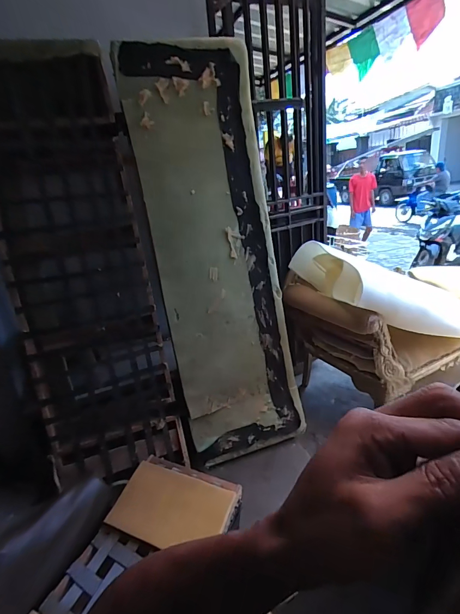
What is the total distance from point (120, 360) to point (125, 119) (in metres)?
1.006

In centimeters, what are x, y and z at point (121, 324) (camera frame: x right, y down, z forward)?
(-47.2, 7.7, 146.4)

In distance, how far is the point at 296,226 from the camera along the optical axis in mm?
2064

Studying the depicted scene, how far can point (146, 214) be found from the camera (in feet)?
4.810

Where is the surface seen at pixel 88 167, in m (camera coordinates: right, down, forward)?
(-0.583, -0.575, 1.385)

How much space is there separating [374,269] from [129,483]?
164.4 cm

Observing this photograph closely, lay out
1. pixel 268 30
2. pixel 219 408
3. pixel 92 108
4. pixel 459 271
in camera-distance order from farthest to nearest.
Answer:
pixel 459 271 > pixel 268 30 > pixel 219 408 > pixel 92 108

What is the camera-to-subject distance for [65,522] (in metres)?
1.118

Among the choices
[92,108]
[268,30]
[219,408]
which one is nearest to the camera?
[92,108]

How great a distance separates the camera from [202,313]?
5.010 feet

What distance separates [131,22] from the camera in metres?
1.330

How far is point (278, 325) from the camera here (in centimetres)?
164.8

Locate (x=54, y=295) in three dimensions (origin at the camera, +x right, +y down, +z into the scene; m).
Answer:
(-0.745, -0.050, 1.428)

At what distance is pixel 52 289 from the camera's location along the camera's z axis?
140.3 centimetres

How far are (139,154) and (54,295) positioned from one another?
690 mm

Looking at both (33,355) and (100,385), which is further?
(100,385)

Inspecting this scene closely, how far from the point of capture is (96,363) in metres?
1.454

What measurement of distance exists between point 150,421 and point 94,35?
62.46 inches

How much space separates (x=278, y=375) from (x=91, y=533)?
3.223 ft

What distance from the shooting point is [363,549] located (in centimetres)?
15.0

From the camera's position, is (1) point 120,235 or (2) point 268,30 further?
(2) point 268,30

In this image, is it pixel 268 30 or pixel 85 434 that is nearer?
pixel 85 434

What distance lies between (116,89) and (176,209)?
1.684 ft
